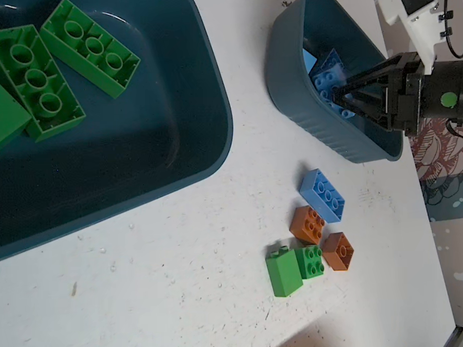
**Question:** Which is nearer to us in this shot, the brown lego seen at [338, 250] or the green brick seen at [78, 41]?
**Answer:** Looks like the green brick.

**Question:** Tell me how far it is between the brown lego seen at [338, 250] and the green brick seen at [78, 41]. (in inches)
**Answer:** I get 13.4 in.

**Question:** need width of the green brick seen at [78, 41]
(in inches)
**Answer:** My estimate is 1.4 in.

